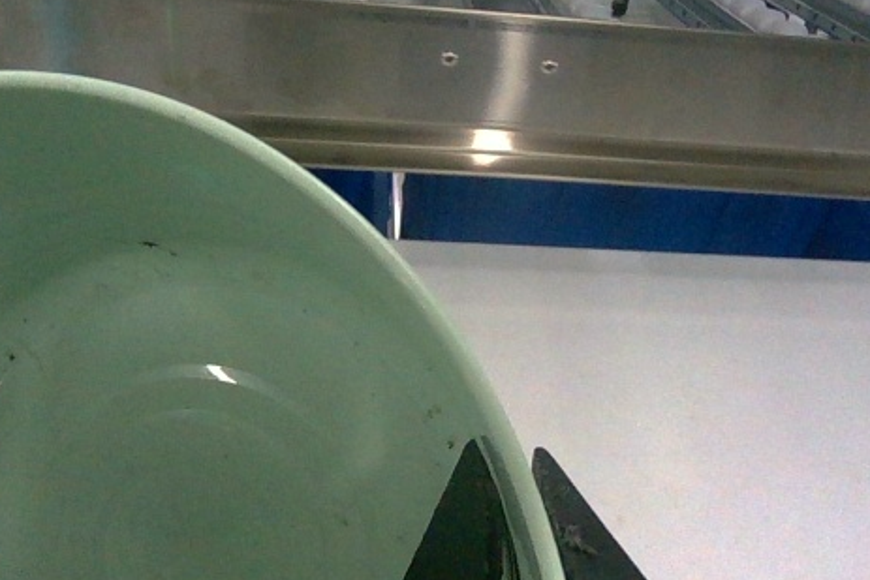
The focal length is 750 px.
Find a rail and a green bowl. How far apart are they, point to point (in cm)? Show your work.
Rail: pixel (574, 98), depth ~ 45.7 cm
Green bowl: pixel (104, 455), depth ~ 11.6 cm
Gap across the image ~ 19.7 cm
Depth gap = 45.7 - 11.6 = 34.1 cm
Straight-line distance = sqrt(gap across the image**2 + depth gap**2) = sqrt(19.7**2 + 34.1**2) = 39.4 cm
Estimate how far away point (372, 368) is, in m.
0.100
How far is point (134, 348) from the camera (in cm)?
11.4
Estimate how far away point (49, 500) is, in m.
0.117
